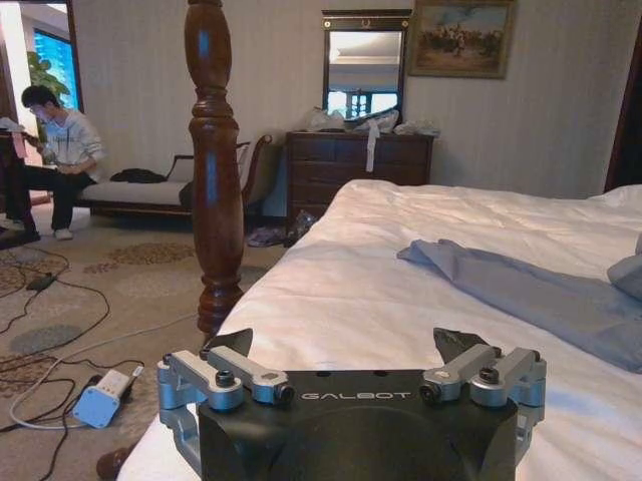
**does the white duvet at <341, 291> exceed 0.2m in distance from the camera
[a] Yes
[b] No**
[a]

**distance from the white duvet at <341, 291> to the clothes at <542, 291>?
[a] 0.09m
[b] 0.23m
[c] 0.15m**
[b]

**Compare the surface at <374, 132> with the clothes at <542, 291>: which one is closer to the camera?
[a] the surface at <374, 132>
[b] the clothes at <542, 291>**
[b]

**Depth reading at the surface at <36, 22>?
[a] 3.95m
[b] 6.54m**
[a]

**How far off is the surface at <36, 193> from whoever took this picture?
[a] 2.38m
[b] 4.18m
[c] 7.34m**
[b]

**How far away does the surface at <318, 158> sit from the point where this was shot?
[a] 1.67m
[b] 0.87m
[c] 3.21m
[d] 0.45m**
[c]

